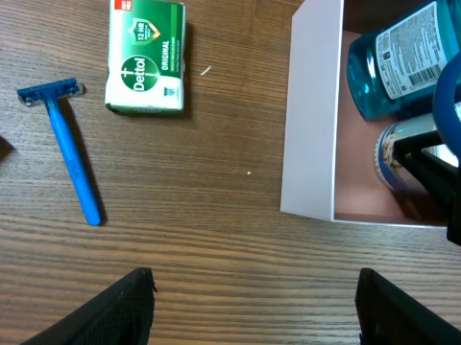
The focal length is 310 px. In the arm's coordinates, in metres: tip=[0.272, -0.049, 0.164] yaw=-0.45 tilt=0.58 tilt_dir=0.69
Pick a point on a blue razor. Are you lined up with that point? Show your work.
Blue razor: pixel (46, 92)
Going straight down, the gripper lands at: (198, 225)
Gap right in the image ≈ -0.116 m
Gap up in the image ≈ 0.100 m
Image right, in the arm's axes = (cos(yaw), sin(yaw)) = (cos(-0.45), sin(-0.45)) = (0.900, -0.435)
Image up, in the arm's axes = (-sin(yaw), cos(yaw)) = (0.435, 0.900)
Move = gap right × image right + gap up × image up = -0.116 × (0.900, -0.435) + 0.100 × (0.435, 0.900) = (-0.061, 0.140) m
New position = tip + move = (0.272, -0.049) + (-0.061, 0.140) = (0.211, 0.091) m
Length of the move = √((-0.061)² + 0.140²) = 0.153 m
Lined up (within 0.02 m)? 0.153 ≥ 0.02, so no
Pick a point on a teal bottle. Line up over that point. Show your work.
Teal bottle: pixel (400, 56)
Going straight down, the gripper lands at: (198, 225)
Gap right in the image ≈ 0.141 m
Gap up in the image ≈ 0.135 m
Image right, in the arm's axes = (cos(yaw), sin(yaw)) = (cos(-0.45), sin(-0.45)) = (0.900, -0.435)
Image up, in the arm's axes = (-sin(yaw), cos(yaw)) = (0.435, 0.900)
Move = gap right × image right + gap up × image up = 0.141 × (0.900, -0.435) + 0.135 × (0.435, 0.900) = (0.186, 0.060) m
New position = tip + move = (0.272, -0.049) + (0.186, 0.060) = (0.458, 0.011) m
Length of the move = √(0.186² + 0.060²) = 0.195 m
Lined up to begin with (within 0.02 m)? 0.195 ≥ 0.02, so no
